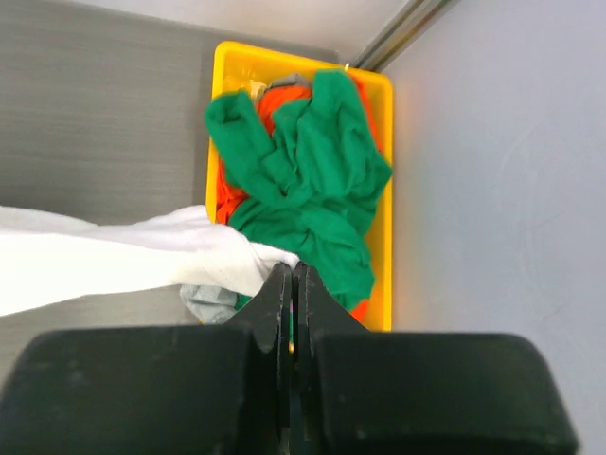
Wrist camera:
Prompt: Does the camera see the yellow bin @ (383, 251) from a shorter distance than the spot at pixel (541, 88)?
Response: No

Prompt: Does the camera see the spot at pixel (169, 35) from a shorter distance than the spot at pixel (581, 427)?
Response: No

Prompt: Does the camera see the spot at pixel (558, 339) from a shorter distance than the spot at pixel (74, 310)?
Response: Yes

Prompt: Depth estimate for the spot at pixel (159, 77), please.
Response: ~48 centimeters

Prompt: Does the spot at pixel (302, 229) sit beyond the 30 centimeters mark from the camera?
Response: Yes

